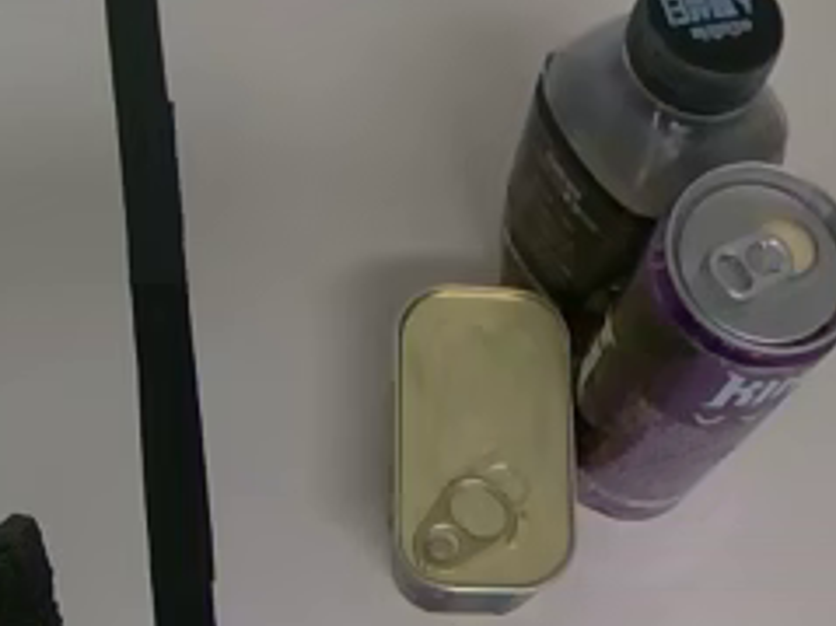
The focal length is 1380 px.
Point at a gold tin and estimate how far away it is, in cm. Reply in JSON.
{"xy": [487, 414], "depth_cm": 43.5}
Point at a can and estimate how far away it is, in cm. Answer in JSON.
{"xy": [743, 292], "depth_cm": 35.1}
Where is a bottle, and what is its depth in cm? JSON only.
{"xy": [659, 99], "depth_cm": 36.9}
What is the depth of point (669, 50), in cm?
35.3
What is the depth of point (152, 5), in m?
0.505
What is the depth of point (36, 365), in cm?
45.4
